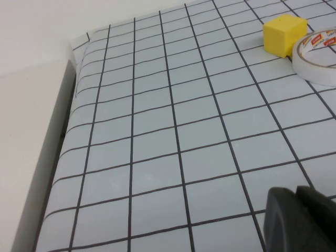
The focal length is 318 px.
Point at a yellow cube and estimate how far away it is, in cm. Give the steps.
Location: (283, 34)
Opposite edges: (263, 29), (298, 39)
Size in the image = sqrt((298 - 263)^2 + (39 - 29)^2) = 36 px
True size: about 4.2 cm
Depth = focal length * true size / size in the image = 318 * 4.2 / 36 = 37.1 cm
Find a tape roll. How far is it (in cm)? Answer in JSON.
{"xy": [317, 55], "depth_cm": 37.0}
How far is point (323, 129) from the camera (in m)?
0.284
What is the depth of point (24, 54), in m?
0.623
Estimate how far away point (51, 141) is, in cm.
45.9
